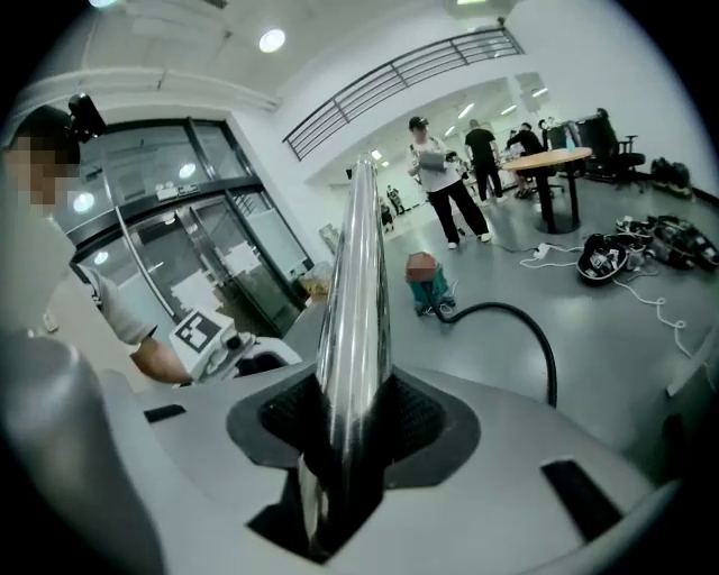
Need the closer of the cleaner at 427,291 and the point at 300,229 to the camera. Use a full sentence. In this photo, of the cleaner at 427,291 and the point at 300,229, the one closer to the camera is the cleaner at 427,291.
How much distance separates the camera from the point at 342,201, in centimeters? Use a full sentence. From the viewpoint of this photo, the point at 342,201 is 557.2 centimeters away.
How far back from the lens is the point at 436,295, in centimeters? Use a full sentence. In this image, the depth of the point at 436,295 is roughly 135.2 centimeters.
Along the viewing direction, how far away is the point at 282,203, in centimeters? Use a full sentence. The point at 282,203 is at a depth of 322.8 centimeters.
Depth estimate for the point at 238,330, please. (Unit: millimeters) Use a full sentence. Measured from the camera, the point at 238,330 is 2042 millimeters away.
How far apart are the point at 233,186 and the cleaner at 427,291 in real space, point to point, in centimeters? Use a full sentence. The distance of the point at 233,186 from the cleaner at 427,291 is about 343.4 centimeters.
